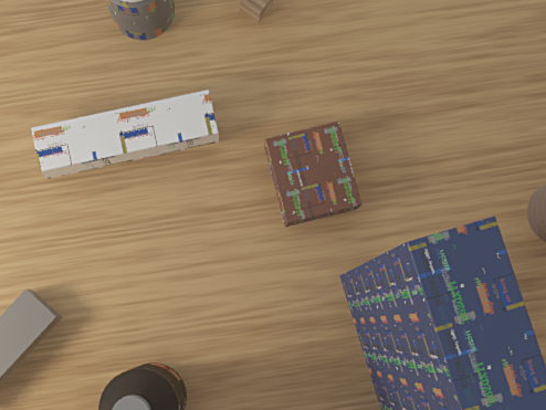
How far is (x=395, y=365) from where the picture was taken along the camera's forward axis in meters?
0.624

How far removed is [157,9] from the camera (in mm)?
744

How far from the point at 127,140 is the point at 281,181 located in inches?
6.13

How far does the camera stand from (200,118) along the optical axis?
0.758 m

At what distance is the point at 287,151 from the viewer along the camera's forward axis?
0.764m

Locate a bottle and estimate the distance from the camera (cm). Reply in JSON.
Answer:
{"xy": [143, 406], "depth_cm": 58.5}

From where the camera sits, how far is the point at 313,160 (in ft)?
2.507

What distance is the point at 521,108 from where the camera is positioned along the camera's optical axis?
0.815 metres

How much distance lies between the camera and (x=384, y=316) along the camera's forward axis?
61.2 cm

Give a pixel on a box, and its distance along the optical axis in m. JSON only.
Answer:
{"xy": [466, 379], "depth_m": 0.466}

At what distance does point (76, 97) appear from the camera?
794 mm

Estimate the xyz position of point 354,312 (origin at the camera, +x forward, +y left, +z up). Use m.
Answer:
(0.750, -0.079, -0.104)

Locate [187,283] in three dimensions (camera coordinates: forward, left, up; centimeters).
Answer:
(76.9, 8.6, -7.9)

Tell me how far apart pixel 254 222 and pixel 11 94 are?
28.5 centimetres
